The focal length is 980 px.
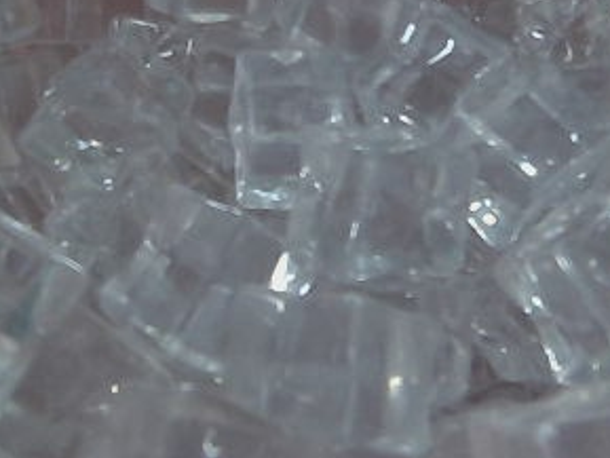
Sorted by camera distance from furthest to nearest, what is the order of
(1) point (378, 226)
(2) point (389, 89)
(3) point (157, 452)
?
(2) point (389, 89) → (1) point (378, 226) → (3) point (157, 452)

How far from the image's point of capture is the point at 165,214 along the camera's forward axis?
0.523ft

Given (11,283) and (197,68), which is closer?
(11,283)

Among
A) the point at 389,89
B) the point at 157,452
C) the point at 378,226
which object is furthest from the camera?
the point at 389,89

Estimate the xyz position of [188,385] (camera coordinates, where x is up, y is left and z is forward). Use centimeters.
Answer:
(-2.1, 1.5, 13.4)

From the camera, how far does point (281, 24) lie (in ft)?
0.652

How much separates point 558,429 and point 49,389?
64mm

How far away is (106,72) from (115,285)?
52 millimetres

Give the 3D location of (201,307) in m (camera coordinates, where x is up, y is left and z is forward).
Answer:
(-0.012, 0.016, 0.149)

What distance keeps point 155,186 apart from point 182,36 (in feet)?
0.158

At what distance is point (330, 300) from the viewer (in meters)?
0.148

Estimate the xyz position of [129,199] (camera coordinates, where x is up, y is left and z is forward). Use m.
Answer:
(0.005, 0.030, 0.169)

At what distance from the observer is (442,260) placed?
163 mm

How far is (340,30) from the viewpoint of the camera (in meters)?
0.193

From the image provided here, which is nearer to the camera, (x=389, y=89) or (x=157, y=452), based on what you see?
(x=157, y=452)

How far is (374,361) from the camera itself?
142 millimetres

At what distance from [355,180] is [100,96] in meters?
0.054

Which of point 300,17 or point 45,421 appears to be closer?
point 45,421

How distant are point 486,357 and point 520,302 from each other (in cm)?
1.0

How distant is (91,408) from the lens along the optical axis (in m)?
0.130

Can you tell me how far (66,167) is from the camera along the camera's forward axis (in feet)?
0.582

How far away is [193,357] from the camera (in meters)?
0.145
